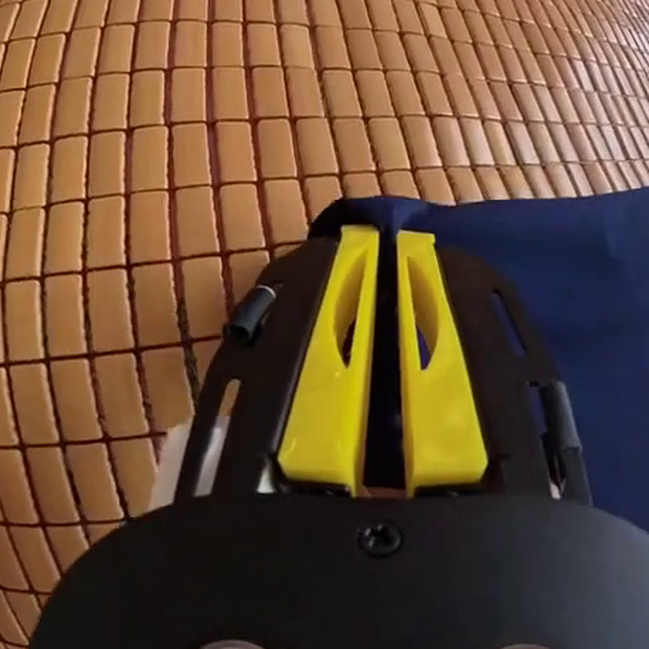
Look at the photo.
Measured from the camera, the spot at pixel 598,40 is 0.340 meters away.
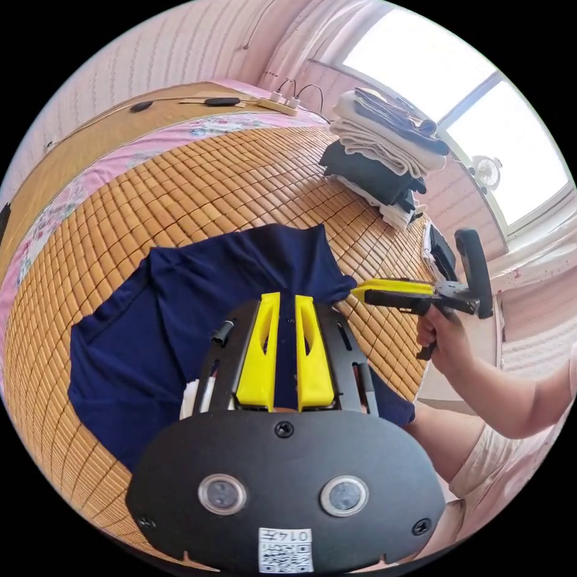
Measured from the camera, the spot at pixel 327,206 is 0.443 meters away.
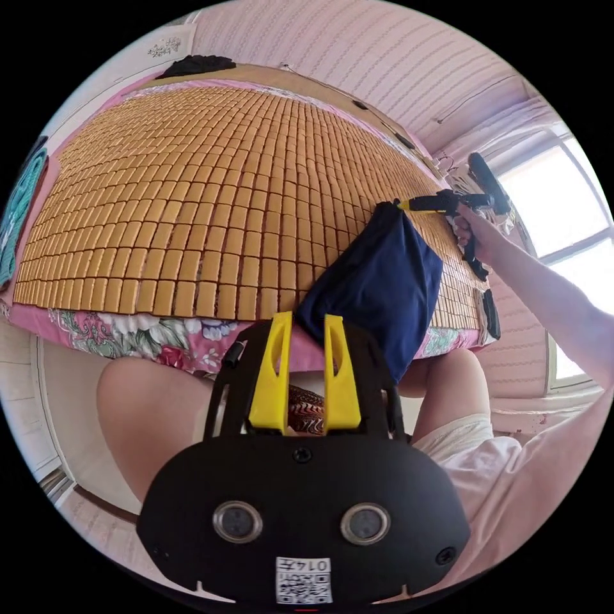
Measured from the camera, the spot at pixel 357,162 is 0.432 meters away.
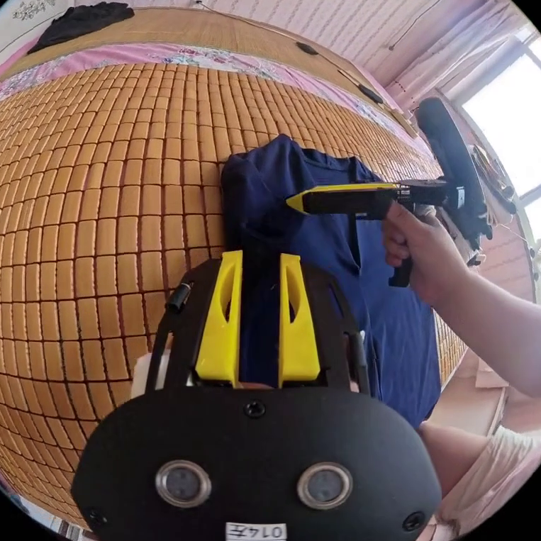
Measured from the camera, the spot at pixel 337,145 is 0.420 meters away.
